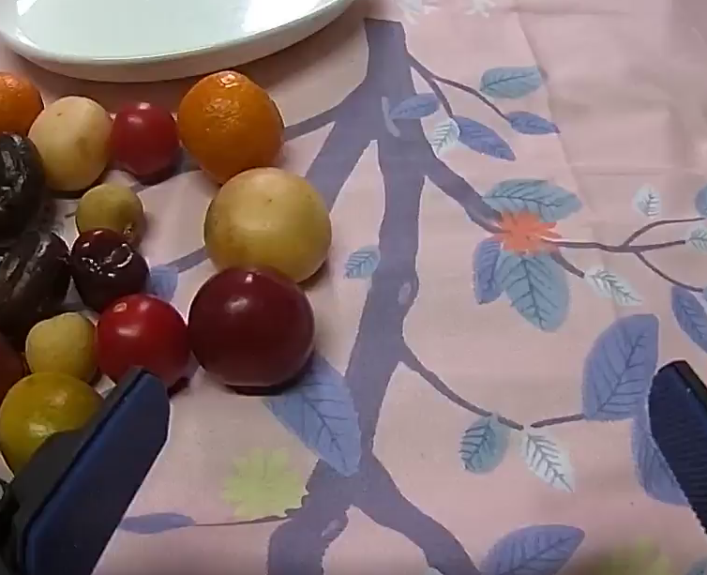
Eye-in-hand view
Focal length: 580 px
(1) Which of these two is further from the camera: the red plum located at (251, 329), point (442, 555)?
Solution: It's the red plum located at (251, 329).
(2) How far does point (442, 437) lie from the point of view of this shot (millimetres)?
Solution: Estimated at 179 mm.
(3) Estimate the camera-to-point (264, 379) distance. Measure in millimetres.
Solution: Depth: 176 mm.
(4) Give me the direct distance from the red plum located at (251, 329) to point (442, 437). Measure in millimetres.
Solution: That's roughly 68 mm.
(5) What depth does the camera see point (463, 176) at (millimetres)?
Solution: The camera is 246 mm from point (463, 176).
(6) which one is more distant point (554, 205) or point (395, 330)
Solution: The more distant is point (554, 205).
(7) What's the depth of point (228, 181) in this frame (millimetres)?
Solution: Roughly 227 mm from the viewpoint.
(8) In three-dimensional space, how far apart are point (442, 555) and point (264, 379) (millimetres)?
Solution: 74 mm
